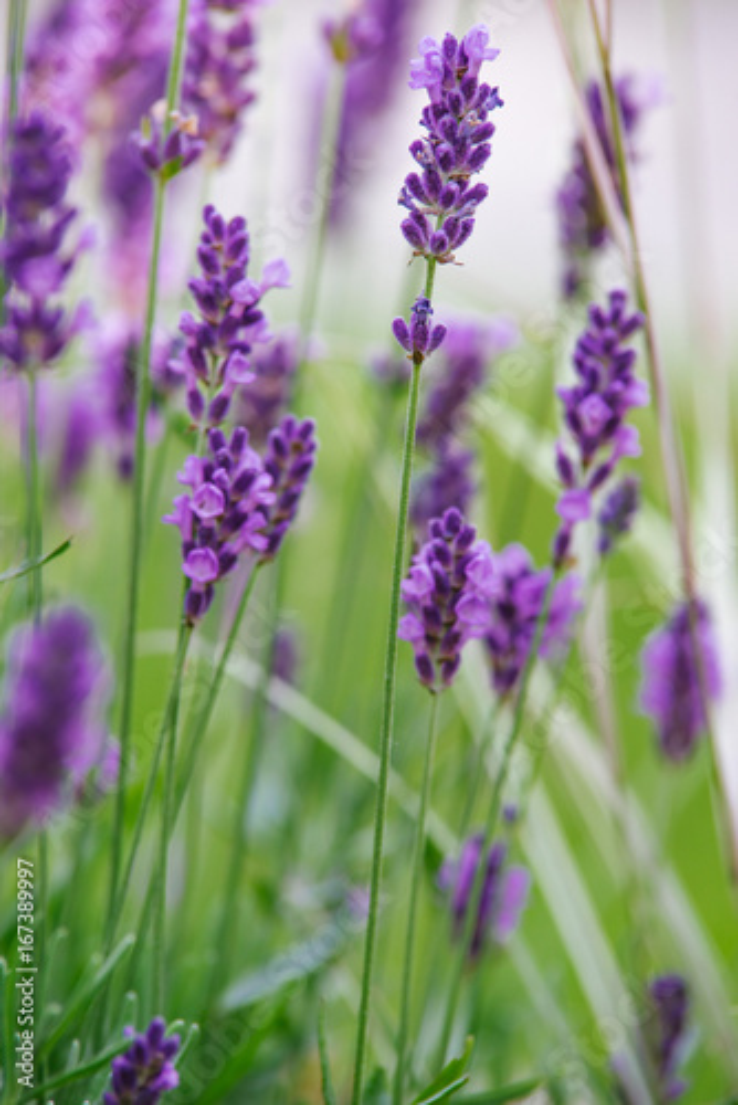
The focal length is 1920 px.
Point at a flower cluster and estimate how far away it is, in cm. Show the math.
Pixel: (597, 412)
Edges: (560, 564), (624, 292)
Size in pixels = √((624 - 560)² + (564 - 292)²) = 279 px
Physical size ≈ 4.9 cm
Depth = focal length × physical size / size in pixels = 1920 × 4.9 / 279 = 33.7 cm
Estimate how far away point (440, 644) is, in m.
0.313
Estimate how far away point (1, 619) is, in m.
0.438
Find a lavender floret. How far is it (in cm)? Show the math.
Pixel: (449, 144)
Edges: (436, 259), (473, 27)
Size in pixels = √((473 - 436)² + (259 - 27)²) = 235 px
Physical size ≈ 3.6 cm
Depth = focal length × physical size / size in pixels = 1920 × 3.6 / 235 = 29.4 cm
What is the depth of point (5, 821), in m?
0.367
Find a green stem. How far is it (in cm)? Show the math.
Pixel: (491, 829)
Edges: (438, 1064), (553, 577)
Size in pixels = √((553 - 438)² + (1064 - 577)²) = 500 px
Physical size ≈ 8.9 cm
Depth = focal length × physical size / size in pixels = 1920 × 8.9 / 500 = 34.2 cm
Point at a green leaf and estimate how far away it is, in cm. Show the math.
Pixel: (292, 964)
Edges: (222, 1008), (354, 924)
Size in pixels = √((354 - 222)² + (1008 - 924)²) = 156 px
Physical size ≈ 3.4 cm
Depth = focal length × physical size / size in pixels = 1920 × 3.4 / 156 = 41.8 cm
